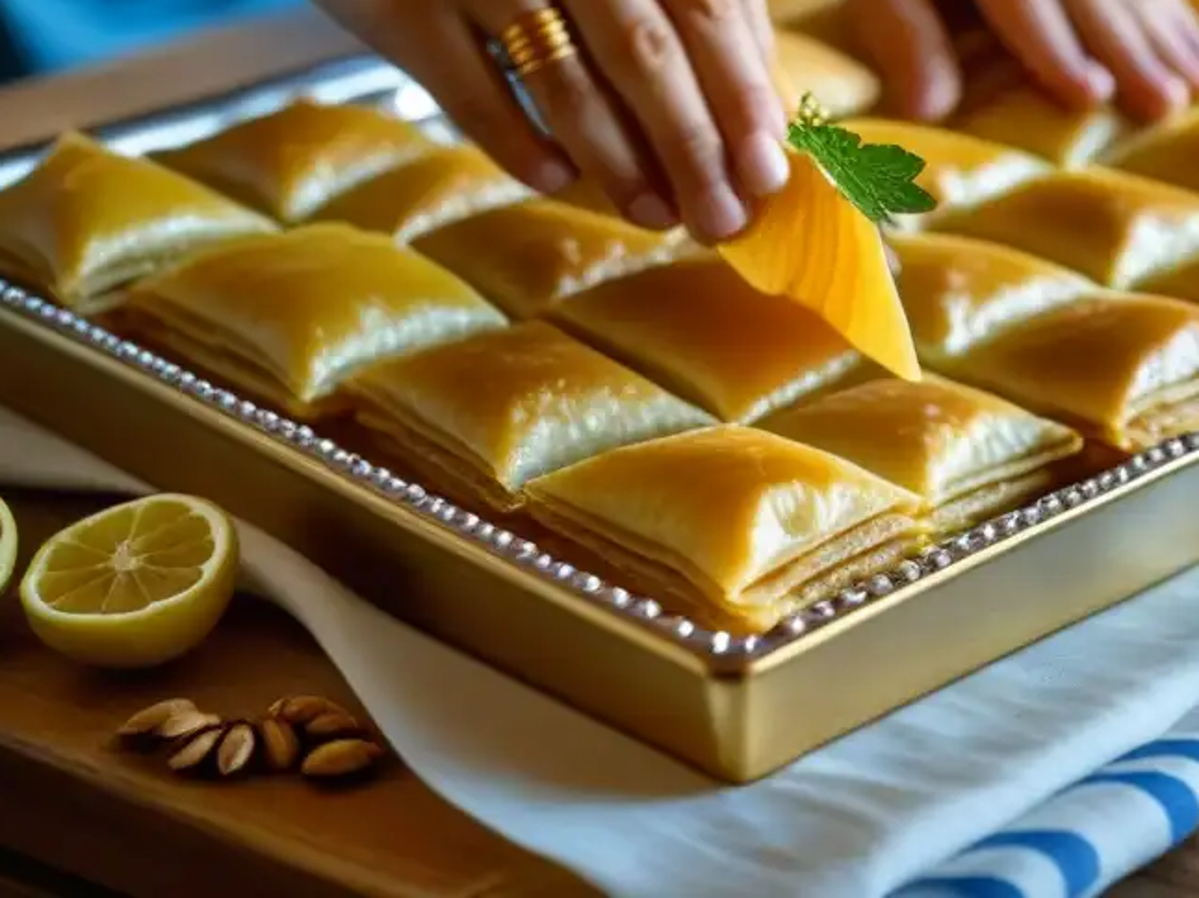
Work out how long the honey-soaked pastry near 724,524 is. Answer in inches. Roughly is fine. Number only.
4
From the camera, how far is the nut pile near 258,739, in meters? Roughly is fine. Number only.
0.87
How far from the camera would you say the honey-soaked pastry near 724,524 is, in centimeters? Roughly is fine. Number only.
89
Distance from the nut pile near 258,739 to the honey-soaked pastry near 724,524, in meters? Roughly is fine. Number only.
0.12
